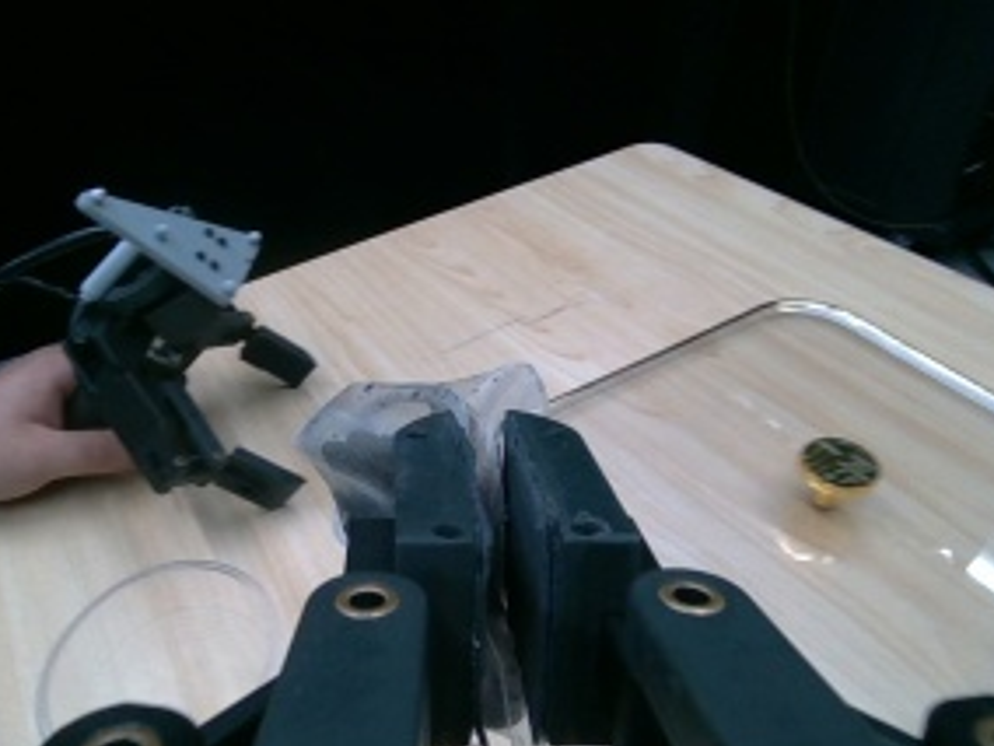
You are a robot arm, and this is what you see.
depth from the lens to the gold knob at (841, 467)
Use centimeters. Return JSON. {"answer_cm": 33.4}
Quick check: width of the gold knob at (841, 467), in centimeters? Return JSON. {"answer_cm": 3.2}
